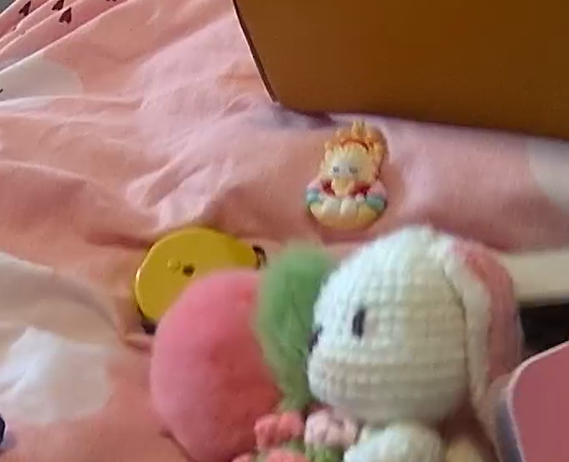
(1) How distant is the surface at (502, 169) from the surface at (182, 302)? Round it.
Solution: about 6 in
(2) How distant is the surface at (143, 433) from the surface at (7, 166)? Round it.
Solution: about 7 in
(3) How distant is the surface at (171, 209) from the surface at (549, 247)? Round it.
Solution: about 7 in
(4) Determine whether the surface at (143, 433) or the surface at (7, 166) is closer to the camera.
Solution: the surface at (143, 433)
